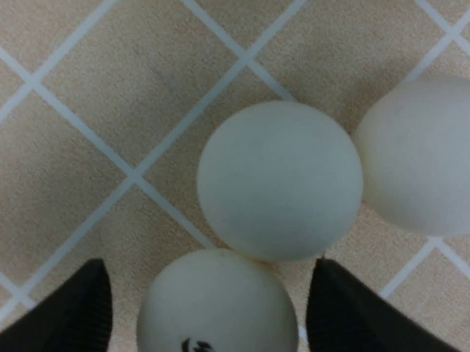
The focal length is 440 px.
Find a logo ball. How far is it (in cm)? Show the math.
Position in the image: (218, 303)
Endpoints: (143, 300), (291, 300)
Size in pixels = 291 − 143 = 148 px
Actual size ≈ 3.4 cm
Distance = focal length × actual size / size in pixels = 440 × 3.4 / 148 = 10.1 cm
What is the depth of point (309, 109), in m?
0.102
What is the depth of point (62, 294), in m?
0.095
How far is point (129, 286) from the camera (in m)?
0.127
